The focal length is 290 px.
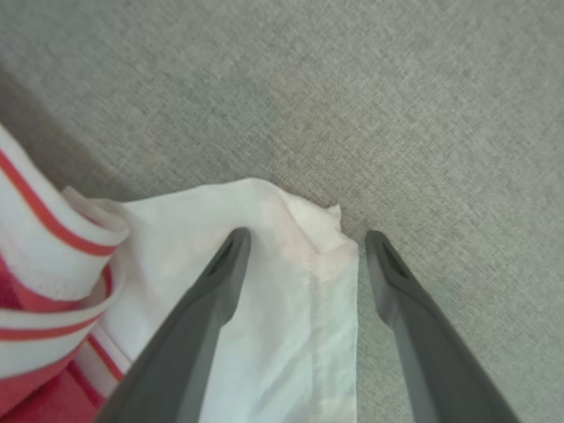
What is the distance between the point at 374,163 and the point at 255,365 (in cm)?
9.3

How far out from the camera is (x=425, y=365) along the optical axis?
0.060 metres

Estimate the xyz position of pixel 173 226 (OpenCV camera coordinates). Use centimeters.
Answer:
(-3.8, 0.5, 10.3)

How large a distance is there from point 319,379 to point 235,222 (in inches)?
2.95

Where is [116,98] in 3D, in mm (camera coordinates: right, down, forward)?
(-54, -37, 95)

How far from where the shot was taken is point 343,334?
114 millimetres

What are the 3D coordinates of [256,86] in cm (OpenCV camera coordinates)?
(-0.8, -4.2, 9.7)

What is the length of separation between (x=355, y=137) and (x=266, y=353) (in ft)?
0.300

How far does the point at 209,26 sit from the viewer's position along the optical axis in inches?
3.66

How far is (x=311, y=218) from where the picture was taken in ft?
0.345

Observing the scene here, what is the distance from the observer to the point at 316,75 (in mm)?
98

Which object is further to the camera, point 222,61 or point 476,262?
point 476,262

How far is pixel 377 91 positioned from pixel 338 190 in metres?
0.038

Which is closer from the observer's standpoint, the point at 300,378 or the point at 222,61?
the point at 222,61

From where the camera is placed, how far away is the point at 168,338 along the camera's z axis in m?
0.066

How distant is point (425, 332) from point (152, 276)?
0.296 feet

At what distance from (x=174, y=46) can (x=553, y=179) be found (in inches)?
6.16

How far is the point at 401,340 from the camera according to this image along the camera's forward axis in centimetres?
7.2

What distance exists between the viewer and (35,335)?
75mm

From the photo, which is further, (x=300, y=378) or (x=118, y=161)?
(x=300, y=378)

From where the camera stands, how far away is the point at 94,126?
0.096 meters
